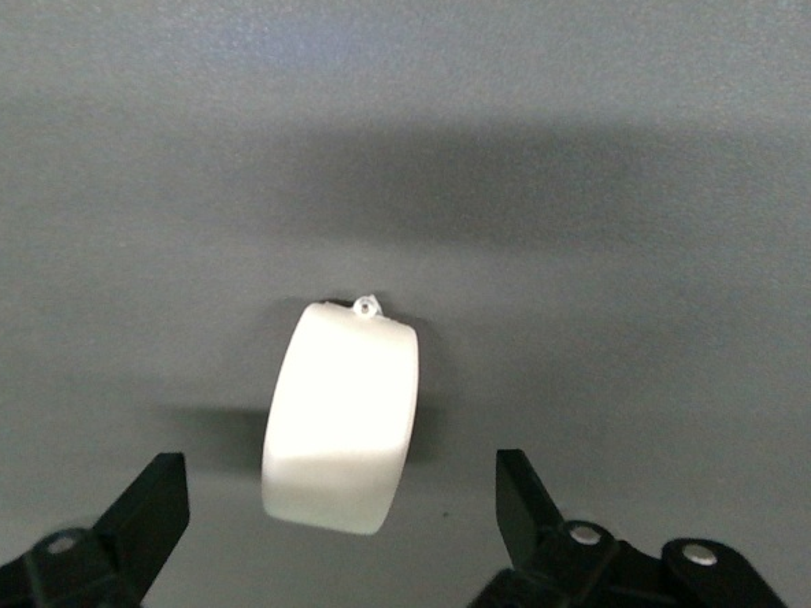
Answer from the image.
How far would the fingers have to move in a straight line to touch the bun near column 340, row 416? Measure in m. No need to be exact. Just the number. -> 0.04
